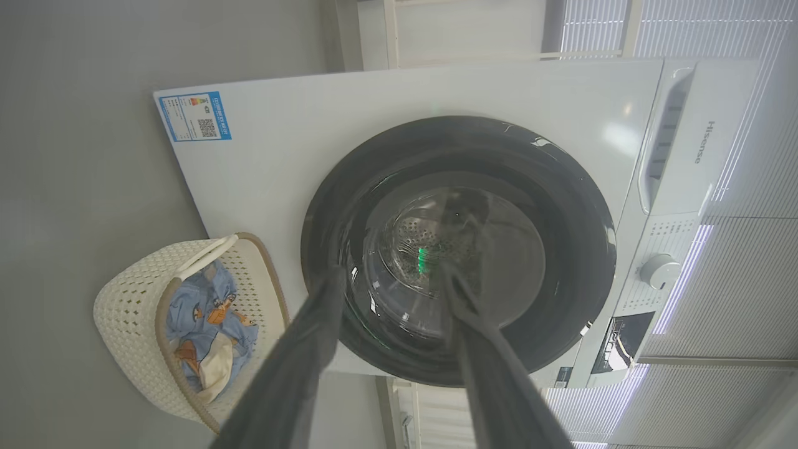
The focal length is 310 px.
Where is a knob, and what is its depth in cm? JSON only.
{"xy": [658, 270], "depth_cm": 45.7}
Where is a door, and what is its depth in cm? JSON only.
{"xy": [561, 186], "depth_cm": 39.3}
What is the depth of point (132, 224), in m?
0.438
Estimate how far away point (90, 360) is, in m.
0.381
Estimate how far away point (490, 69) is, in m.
0.366
